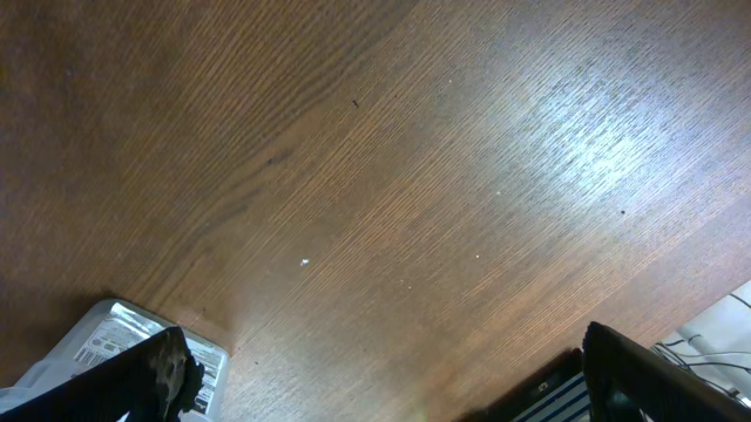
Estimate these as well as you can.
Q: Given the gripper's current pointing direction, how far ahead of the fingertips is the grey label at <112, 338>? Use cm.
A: 12.4 centimeters
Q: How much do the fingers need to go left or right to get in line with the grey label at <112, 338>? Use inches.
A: 7.0 inches to the left
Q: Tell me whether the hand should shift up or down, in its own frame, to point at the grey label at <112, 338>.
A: down
